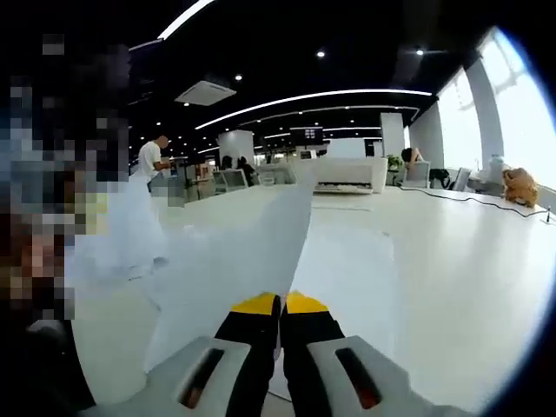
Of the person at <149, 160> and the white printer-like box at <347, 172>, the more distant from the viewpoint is the person.
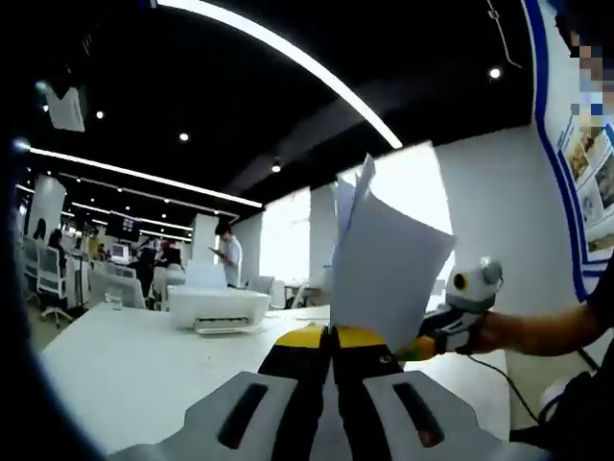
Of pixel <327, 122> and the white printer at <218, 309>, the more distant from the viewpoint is pixel <327, 122>.
